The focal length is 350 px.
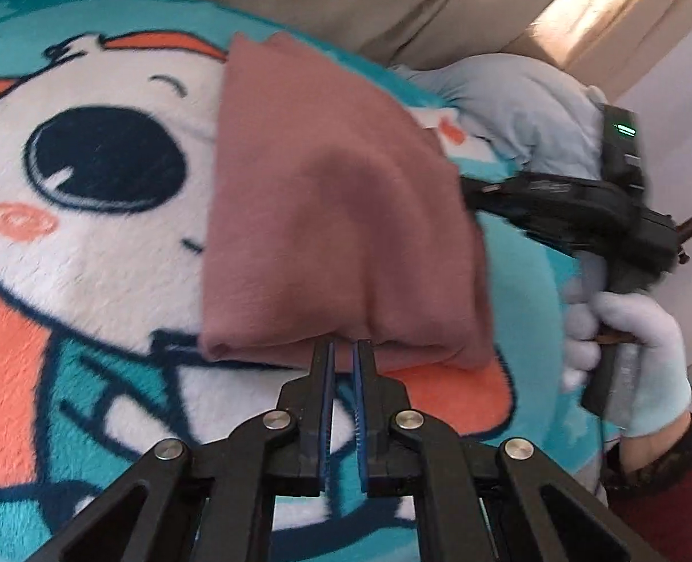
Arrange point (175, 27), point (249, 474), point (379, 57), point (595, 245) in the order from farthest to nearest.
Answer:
point (379, 57)
point (175, 27)
point (595, 245)
point (249, 474)

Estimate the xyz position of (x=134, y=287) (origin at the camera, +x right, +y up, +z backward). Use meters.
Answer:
(-0.100, -0.005, -0.146)

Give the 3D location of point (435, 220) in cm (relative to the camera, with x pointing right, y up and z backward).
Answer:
(5.1, 3.4, -19.2)

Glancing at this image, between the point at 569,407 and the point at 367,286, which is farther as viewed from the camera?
the point at 569,407

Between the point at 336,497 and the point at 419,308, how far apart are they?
0.11m

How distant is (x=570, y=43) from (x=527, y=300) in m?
0.46

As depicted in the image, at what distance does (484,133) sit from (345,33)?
0.761ft

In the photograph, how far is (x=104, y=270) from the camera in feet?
0.46

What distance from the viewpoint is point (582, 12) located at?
33.7 centimetres

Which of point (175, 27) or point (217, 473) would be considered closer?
point (217, 473)

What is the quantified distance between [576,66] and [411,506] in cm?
65.9

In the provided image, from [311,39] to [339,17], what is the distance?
66 millimetres

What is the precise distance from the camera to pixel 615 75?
400 millimetres

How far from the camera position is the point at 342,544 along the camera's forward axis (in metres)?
0.14

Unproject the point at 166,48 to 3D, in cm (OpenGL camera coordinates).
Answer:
(-15.1, 19.1, -21.6)

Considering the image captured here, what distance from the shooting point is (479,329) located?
21.5cm

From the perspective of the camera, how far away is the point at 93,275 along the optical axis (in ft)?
0.44

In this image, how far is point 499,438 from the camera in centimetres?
22.4

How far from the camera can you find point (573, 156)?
1.306 feet

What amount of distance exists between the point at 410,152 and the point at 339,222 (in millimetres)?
73

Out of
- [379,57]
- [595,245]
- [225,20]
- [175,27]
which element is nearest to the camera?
[595,245]

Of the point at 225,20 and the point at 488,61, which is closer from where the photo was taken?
the point at 225,20

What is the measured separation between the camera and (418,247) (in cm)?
18.0
